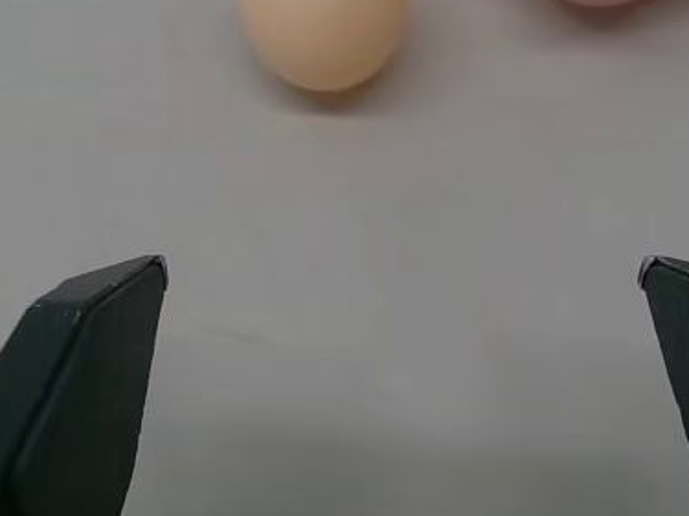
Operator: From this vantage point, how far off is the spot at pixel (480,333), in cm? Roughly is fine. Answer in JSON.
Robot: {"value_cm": 13}
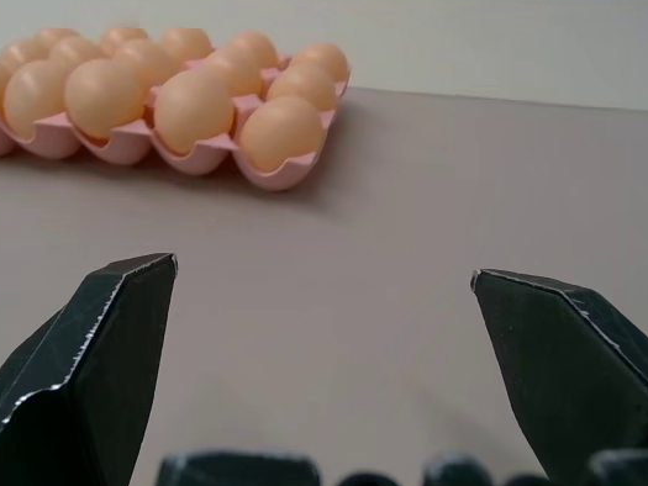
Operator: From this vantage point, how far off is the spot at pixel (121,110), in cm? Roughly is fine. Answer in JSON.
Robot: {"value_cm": 23}
